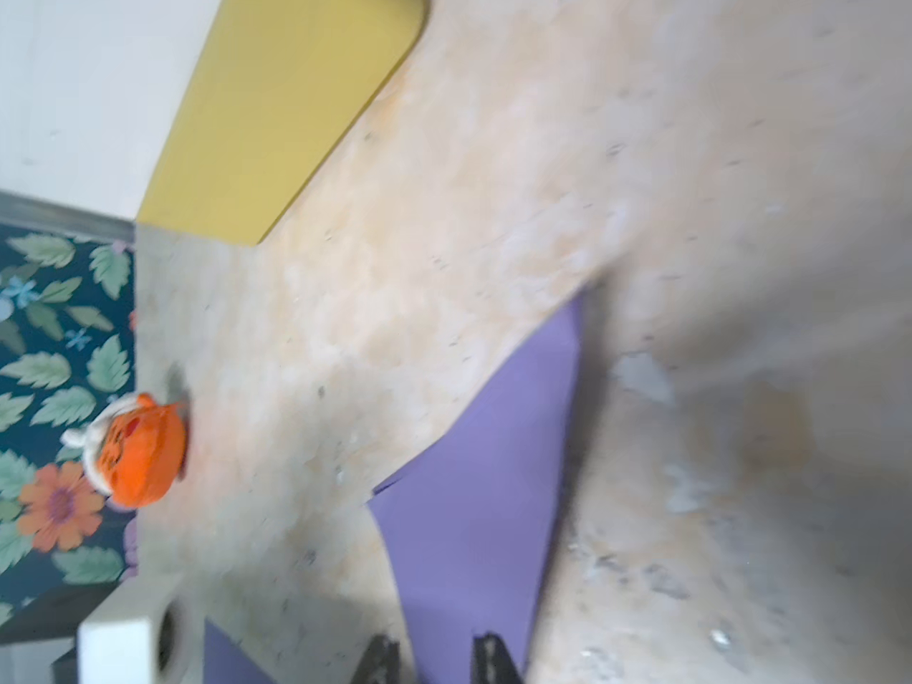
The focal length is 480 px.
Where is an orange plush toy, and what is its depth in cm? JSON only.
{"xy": [130, 441], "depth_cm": 41.8}
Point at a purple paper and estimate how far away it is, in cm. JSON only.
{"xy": [464, 513], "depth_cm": 17.9}
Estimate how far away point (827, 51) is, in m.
0.105
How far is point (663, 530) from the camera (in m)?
0.126
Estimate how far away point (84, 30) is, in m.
0.182
